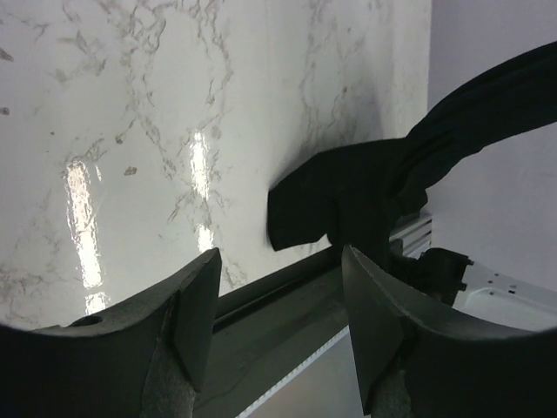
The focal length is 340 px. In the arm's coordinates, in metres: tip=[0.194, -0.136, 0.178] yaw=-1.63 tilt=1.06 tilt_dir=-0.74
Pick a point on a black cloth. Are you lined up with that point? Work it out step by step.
Black cloth: at (349, 193)
Spot straight below the gripper: (114, 215)
Error right in the image ≈ 0.297 m
Error up in the image ≈ -0.001 m
Image right, in the arm's axes = (cos(yaw), sin(yaw)) = (cos(-1.63), sin(-1.63)) = (-0.059, -0.998)
Image up, in the arm's axes = (-sin(yaw), cos(yaw)) = (0.998, -0.059)
Move = error right · image right + error up · image up = 0.297 · (-0.059, -0.998) + (-0.001) · (0.998, -0.059) = (-0.019, -0.296) m
Target = tip + move = (0.194, -0.136) + (-0.019, -0.296) = (0.175, -0.432) m
Length of the move = √((-0.019)² + (-0.296)²) = 0.297 m
Lined up (within 0.02 m)? 0.297 ≥ 0.02, so no
